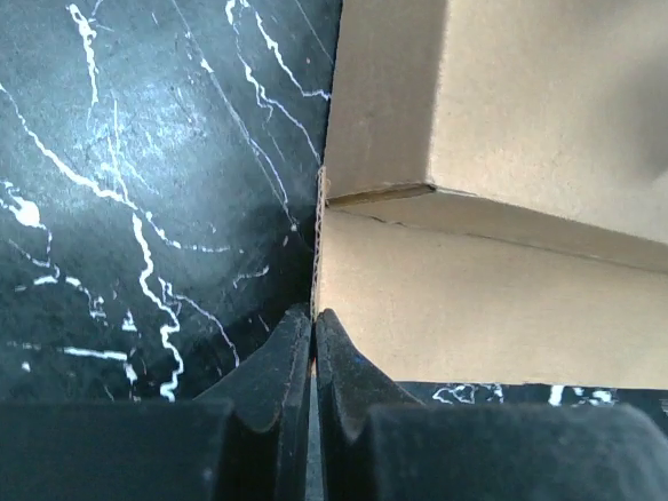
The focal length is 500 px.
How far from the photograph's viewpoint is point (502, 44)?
0.12 metres

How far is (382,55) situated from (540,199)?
0.06 metres

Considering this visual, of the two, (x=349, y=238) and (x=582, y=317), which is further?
(x=582, y=317)

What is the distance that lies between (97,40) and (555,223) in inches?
5.67

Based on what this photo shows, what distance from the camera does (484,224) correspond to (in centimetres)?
16.1

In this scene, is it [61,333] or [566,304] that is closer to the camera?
[61,333]

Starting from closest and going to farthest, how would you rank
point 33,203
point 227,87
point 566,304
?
point 33,203 < point 227,87 < point 566,304

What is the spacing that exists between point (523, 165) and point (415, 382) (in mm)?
95

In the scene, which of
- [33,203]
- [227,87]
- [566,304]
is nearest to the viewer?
[33,203]

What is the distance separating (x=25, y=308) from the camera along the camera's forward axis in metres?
0.14

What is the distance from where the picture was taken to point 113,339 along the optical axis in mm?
146

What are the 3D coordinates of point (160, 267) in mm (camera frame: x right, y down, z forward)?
(-54, 5, 152)

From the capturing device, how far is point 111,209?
14.5 centimetres

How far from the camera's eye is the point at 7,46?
0.13 metres

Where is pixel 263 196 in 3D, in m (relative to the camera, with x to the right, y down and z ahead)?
(-0.024, -0.018, 0.166)

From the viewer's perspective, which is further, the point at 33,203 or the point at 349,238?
the point at 349,238

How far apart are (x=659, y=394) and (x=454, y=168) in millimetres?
227

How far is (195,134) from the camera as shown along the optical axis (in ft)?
0.51

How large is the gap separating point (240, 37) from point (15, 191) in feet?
0.27

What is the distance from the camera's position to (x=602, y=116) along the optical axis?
14.0 centimetres

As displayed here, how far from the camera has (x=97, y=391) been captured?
0.14 meters

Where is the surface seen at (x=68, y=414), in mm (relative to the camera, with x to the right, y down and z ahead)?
(-18, 11, 32)

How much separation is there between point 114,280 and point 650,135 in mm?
166
